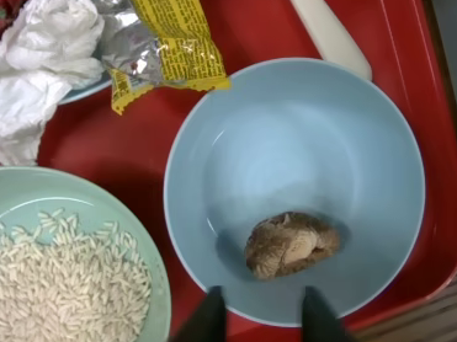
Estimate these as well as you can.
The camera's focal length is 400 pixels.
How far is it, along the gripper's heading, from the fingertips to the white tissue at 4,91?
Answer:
about 9.3 cm
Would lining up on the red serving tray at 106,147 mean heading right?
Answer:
no
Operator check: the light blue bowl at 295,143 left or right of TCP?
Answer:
right
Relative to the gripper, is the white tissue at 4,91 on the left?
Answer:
yes
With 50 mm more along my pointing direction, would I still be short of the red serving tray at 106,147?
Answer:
yes
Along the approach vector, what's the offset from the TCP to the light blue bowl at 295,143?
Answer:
about 13.5 cm
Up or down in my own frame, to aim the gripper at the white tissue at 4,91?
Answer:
up
